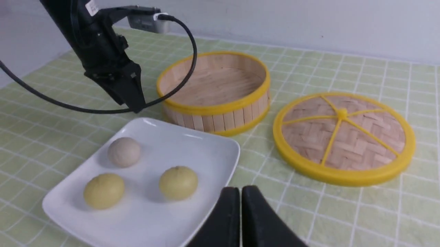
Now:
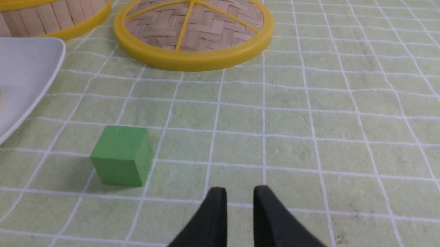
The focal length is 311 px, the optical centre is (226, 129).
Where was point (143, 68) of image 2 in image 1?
[292, 173]
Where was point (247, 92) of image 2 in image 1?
[381, 219]
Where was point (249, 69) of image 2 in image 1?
[385, 193]
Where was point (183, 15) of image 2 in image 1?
[331, 132]
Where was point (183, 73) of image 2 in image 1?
[324, 185]
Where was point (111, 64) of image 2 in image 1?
[268, 164]
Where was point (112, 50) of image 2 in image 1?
[270, 150]
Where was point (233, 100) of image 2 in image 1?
[368, 224]
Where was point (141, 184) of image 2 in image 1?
out of view
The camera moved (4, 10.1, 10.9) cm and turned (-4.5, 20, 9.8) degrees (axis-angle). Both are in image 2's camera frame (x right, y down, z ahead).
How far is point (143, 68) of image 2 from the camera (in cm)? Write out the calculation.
In image 1: (292, 173)
Lens distortion: small
Without the rotation = (292, 173) rotated by (4.5, -20, -9.8) degrees = (187, 145)
Parallax in y = 145 - 68 = 77 px
Pixels from centre = 145 - 129 = 16 px
Depth = (focal length * move down - pixels from centre * move ahead) / parallax = (311 * 10.1 - 16 * 10.9) / 77 = (3141.1 - 174.4) / 77 = 2966.7 / 77 = 38.5 cm
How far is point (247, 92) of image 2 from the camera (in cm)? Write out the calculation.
In image 1: (381, 219)
Lens distortion: small
Without the rotation = (381, 219) rotated by (4.5, -20, -9.8) degrees = (270, 169)
Parallax in y = 169 - 92 = 77 px
Pixels from centre = 169 - 129 = 40 px
Depth = (focal length * move down - pixels from centre * move ahead) / parallax = (311 * 10.1 - 40 * 10.9) / 77 = (3141.1 - 436) / 77 = 2705.1 / 77 = 35.1 cm
